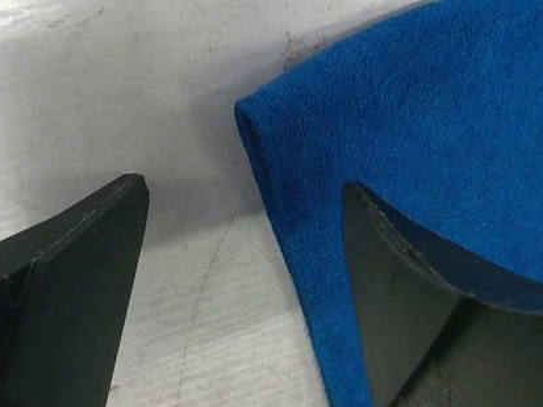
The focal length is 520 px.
**Question:** Need depth of the blue towel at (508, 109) from the camera. Use millimetres.
**Answer:** 182

**Question:** Please report the left/right offset of the blue towel from the gripper. Use millimetres.
**Answer:** right: 93

